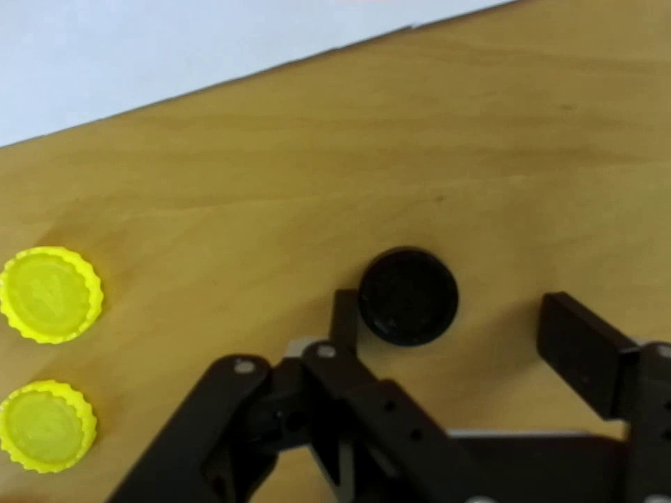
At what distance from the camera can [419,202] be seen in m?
0.159

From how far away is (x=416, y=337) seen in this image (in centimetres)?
16.0

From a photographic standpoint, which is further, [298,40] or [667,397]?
[298,40]

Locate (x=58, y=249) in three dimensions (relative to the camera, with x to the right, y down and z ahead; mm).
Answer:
(-89, -1, 170)

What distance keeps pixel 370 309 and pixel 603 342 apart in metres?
0.066

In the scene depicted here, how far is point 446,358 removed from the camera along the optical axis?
16.7 cm

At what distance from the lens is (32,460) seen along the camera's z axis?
183mm

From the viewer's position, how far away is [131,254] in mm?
171

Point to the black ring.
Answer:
(408,296)

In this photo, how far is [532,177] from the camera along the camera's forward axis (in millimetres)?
154

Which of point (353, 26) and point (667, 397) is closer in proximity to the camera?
point (667, 397)

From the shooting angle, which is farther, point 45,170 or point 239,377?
point 45,170

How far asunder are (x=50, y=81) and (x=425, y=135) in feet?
0.383

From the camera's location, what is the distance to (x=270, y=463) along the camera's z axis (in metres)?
0.118

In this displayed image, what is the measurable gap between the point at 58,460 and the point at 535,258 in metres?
0.175

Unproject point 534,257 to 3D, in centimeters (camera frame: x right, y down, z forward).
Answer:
(6.3, 0.2, 15.8)

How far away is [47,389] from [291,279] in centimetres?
9.1

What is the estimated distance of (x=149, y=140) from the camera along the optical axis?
16.4 cm
